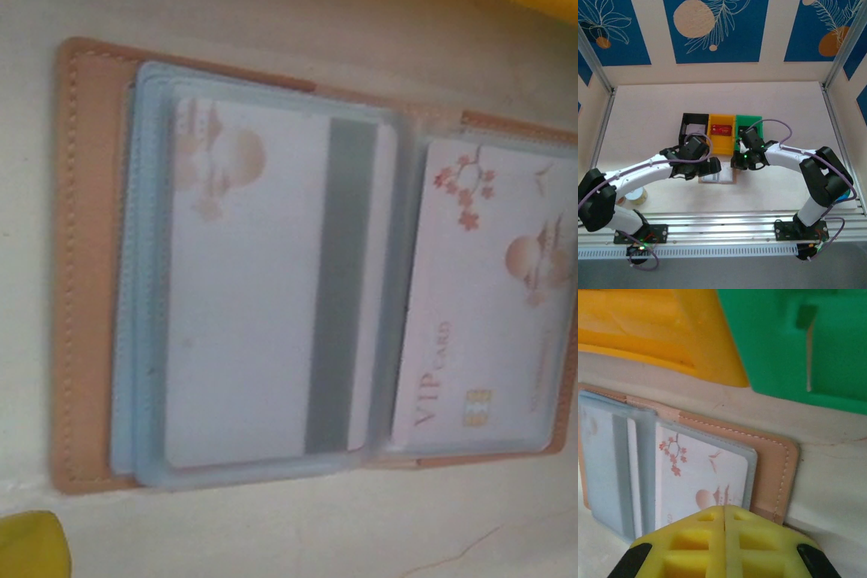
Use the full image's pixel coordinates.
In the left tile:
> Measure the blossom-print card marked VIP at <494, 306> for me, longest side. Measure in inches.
3.6in.
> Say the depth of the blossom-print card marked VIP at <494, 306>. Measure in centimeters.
17.3cm.
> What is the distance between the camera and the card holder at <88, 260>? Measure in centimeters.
13.3cm.
